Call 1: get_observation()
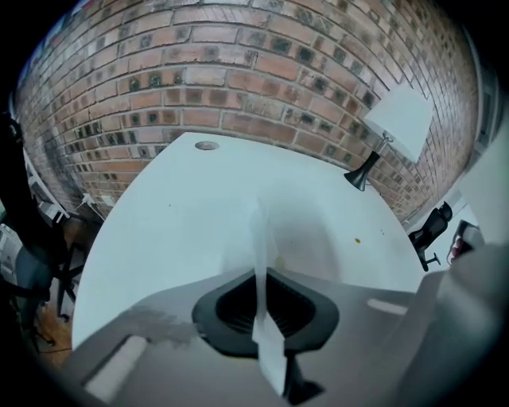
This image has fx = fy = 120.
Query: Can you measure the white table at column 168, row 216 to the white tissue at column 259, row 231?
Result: 113 mm.
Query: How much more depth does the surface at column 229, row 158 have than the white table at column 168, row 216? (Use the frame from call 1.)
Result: 118 mm.
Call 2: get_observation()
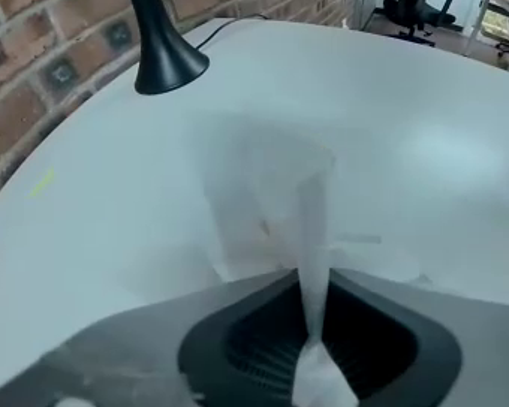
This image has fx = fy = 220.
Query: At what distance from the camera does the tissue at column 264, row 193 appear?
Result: 146 mm.
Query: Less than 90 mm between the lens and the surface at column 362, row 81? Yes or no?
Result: No.
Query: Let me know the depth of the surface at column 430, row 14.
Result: 955 mm.
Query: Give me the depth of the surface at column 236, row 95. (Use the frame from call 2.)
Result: 204 mm.
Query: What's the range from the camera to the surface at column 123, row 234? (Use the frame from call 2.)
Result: 150 mm.
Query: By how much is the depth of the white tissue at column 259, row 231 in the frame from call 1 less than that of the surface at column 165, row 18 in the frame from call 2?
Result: 46 mm.
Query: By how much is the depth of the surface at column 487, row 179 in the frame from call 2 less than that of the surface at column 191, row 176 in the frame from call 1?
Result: 71 mm.
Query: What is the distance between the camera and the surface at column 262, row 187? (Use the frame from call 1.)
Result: 205 mm.
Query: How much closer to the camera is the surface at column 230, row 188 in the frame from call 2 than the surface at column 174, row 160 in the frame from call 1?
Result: 46 mm.
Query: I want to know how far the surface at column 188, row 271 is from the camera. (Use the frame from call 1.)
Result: 96 mm.
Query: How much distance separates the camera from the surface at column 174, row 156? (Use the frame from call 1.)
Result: 206 mm.
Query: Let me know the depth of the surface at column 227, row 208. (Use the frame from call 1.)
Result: 157 mm.
